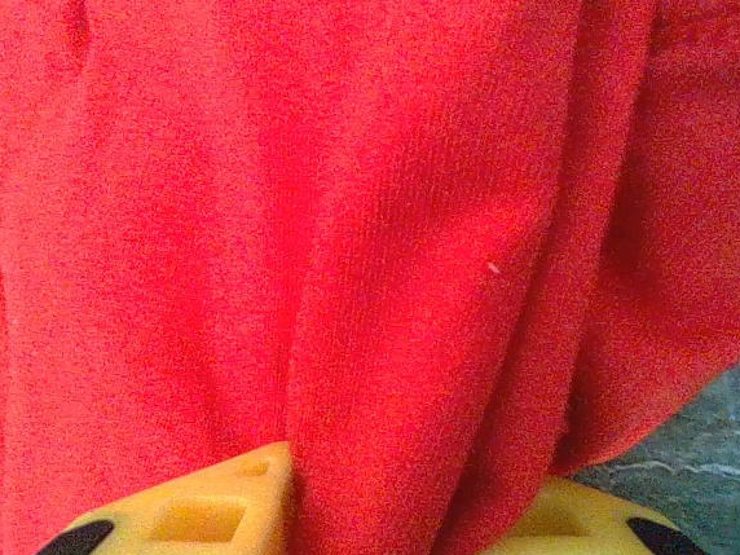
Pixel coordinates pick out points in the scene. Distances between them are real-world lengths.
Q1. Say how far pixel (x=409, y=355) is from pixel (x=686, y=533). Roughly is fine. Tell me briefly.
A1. About 47 millimetres apart.

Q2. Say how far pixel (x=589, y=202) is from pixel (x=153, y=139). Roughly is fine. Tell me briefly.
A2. About 89 millimetres apart.

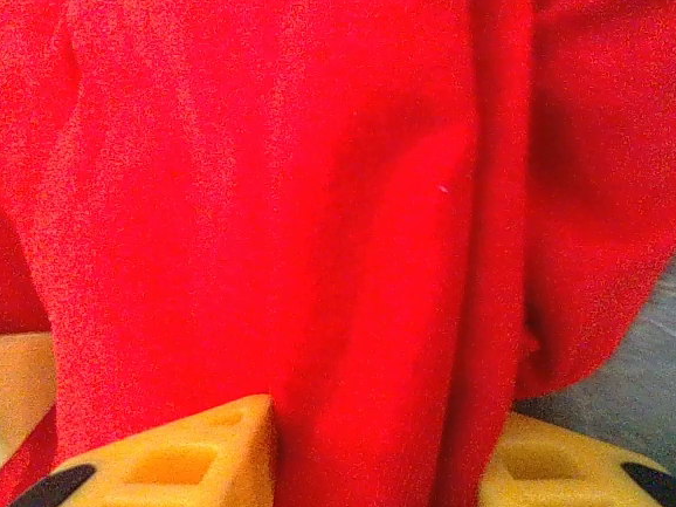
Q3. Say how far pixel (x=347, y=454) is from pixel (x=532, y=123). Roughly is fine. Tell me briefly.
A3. About 63 millimetres apart.

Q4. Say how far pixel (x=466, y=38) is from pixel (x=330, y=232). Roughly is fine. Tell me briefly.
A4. About 38 millimetres apart.

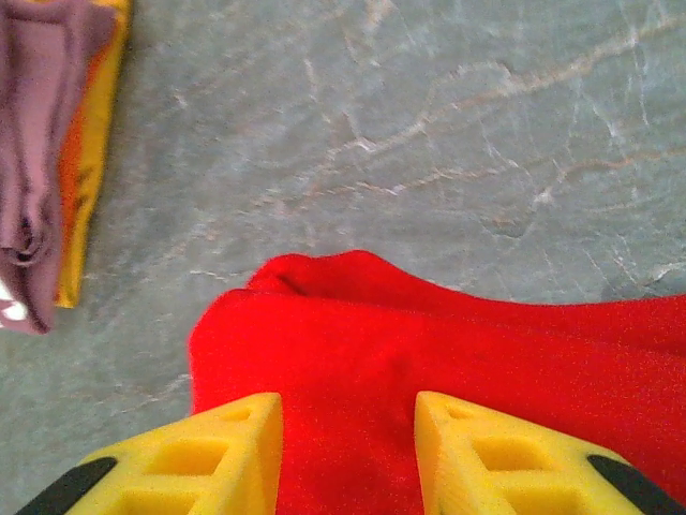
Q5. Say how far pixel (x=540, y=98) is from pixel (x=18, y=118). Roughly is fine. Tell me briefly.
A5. About 283 millimetres apart.

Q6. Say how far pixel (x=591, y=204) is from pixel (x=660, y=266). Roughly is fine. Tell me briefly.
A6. About 25 millimetres apart.

